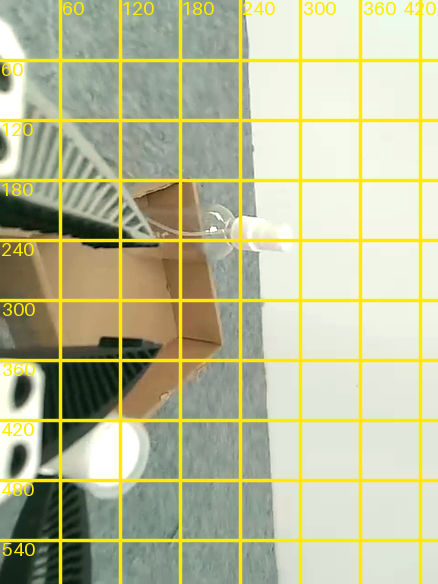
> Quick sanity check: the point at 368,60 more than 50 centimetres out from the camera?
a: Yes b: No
b
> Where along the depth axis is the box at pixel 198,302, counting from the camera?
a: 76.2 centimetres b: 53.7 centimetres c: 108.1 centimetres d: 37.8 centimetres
d
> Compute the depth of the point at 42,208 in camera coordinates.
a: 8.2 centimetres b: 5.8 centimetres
a
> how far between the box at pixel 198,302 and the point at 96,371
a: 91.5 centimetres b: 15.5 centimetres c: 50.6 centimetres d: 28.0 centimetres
d
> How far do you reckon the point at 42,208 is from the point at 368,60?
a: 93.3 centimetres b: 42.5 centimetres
b
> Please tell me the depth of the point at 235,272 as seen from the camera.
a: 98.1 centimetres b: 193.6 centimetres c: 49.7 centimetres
c
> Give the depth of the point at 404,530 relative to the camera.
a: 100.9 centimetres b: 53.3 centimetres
b
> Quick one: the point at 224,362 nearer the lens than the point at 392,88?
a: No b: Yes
a
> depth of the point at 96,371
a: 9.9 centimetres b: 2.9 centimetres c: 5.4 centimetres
a
